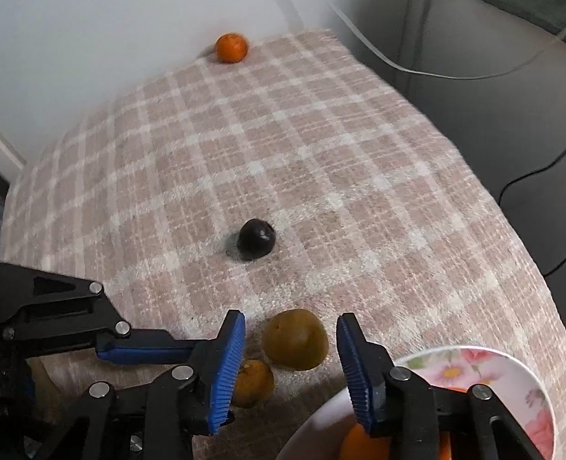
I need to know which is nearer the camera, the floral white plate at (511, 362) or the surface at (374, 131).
floral white plate at (511, 362)
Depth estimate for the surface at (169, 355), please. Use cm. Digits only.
11.9
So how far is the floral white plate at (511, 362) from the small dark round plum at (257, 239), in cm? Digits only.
16.1
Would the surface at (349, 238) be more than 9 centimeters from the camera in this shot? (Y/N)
Y
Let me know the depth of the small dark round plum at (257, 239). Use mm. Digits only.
161
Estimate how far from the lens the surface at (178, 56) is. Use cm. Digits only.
28.5
